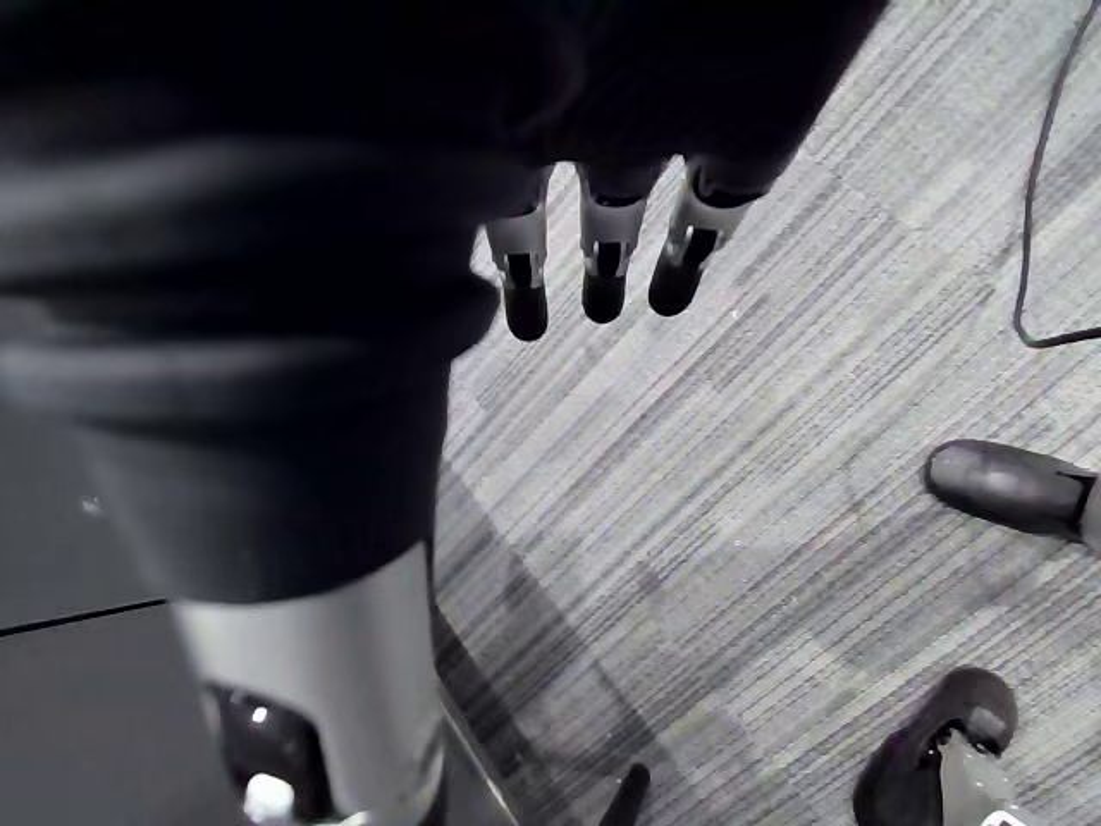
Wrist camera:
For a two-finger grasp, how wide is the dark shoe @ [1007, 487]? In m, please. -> 0.074 m.
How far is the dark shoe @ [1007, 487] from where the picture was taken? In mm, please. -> 480 mm.
